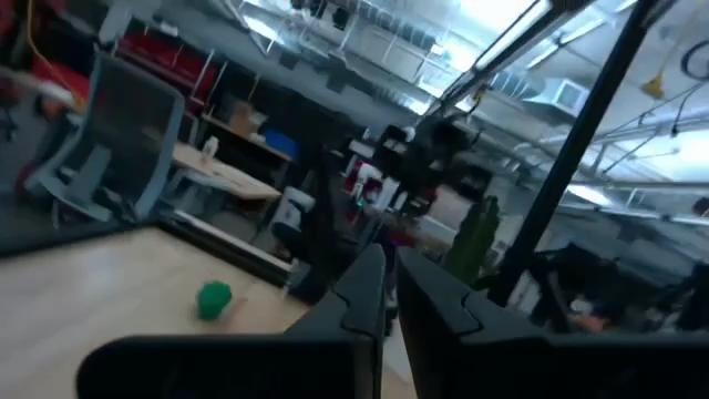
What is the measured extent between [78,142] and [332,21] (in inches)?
123.09

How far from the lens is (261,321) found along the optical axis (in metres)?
0.59

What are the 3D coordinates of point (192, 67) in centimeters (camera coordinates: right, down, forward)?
(-175.2, -144.0, 378.5)

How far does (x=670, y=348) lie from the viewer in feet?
0.11

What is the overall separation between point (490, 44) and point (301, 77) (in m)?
2.01

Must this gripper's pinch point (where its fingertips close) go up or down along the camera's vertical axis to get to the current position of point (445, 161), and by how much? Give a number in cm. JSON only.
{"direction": "up", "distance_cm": 8.4}

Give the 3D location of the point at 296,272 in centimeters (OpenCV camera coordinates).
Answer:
(-13.6, 15.6, 80.6)

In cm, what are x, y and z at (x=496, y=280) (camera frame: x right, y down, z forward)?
(32.3, 18.1, 82.5)

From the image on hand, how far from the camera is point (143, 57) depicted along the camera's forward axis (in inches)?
144.16

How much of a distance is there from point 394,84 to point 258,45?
1585 mm

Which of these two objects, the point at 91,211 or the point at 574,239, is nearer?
the point at 91,211

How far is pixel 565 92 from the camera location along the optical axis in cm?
359.7

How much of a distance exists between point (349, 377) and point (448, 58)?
4.19 m

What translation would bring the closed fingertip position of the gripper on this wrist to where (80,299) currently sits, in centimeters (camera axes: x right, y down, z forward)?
(-34.5, 9.9, 32.0)

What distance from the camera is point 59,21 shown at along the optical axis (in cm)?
239.2

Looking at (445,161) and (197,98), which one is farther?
(197,98)

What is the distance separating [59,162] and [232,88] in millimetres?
2582

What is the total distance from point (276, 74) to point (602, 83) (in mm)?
3745

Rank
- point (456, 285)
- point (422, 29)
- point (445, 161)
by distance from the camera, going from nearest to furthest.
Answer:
point (456, 285), point (445, 161), point (422, 29)

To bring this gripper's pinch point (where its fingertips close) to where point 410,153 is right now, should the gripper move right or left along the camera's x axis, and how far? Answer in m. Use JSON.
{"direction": "right", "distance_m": 0.073}

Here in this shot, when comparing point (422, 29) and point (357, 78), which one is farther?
point (357, 78)

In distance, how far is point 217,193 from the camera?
2051 mm

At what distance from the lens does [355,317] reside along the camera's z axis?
0.06m

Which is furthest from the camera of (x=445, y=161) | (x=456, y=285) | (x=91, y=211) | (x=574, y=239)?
(x=574, y=239)

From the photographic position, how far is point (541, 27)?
273.3cm

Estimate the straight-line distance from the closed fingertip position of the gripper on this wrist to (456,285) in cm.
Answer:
3.3

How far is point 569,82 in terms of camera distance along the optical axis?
3560mm
